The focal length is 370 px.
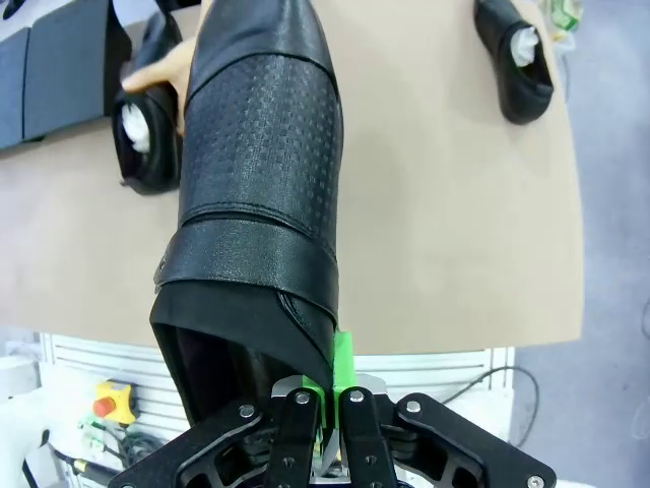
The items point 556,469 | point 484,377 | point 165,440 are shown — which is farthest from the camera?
point 556,469

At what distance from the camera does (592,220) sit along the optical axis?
51.07 inches

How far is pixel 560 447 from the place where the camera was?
1.266 meters

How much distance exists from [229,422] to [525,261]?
502 millimetres

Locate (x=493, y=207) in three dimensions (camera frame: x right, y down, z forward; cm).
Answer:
(24.0, -6.1, 48.7)

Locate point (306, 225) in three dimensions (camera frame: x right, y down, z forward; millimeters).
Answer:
(-6, -8, 120)

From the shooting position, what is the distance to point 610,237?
1283mm

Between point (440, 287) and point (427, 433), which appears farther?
point (440, 287)

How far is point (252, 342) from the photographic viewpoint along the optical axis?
108 millimetres

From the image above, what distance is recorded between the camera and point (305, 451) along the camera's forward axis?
0.080 meters

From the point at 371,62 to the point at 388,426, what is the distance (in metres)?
0.535

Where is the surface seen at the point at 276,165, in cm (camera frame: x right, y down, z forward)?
(-1.6, -2.8, 12.0)

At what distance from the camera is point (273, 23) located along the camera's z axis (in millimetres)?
137

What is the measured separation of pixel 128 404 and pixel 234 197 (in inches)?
28.00

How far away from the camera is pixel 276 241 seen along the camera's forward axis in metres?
0.113

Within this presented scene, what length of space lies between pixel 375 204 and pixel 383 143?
8.9 centimetres

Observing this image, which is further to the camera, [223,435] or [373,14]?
[373,14]

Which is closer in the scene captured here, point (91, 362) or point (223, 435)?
point (223, 435)

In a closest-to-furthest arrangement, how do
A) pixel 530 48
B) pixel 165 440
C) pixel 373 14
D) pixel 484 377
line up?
pixel 530 48 → pixel 373 14 → pixel 484 377 → pixel 165 440

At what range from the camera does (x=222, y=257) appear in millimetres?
109

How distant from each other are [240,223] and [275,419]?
0.060 metres

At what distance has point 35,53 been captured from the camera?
46.5 cm

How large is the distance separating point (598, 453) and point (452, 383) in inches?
58.26
